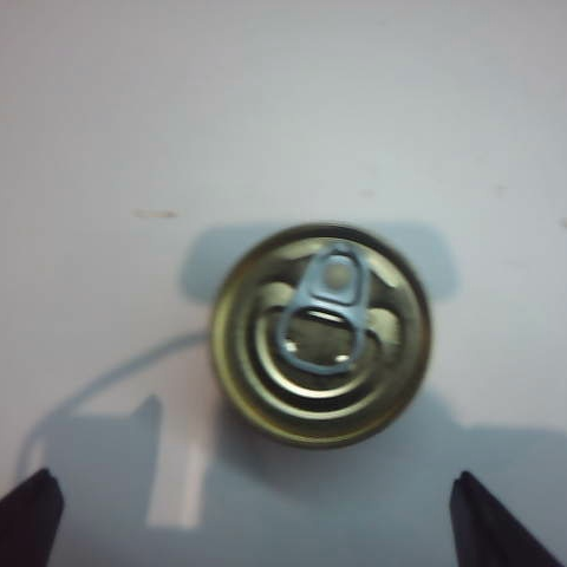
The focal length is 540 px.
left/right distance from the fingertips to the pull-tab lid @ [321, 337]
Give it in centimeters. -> Right: 1.2 centimeters.
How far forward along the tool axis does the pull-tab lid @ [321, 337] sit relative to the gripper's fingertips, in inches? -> Approximately 1.6 inches.
